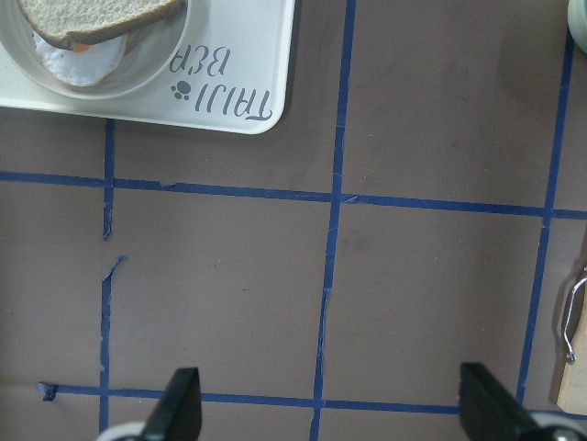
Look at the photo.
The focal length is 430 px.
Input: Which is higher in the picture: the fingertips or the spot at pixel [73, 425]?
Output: the fingertips
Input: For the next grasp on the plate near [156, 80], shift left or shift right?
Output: left
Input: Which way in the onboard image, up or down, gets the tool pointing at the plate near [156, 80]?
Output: up
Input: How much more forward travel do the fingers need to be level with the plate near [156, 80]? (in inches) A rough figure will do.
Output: 12
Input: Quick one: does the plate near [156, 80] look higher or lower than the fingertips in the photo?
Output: higher
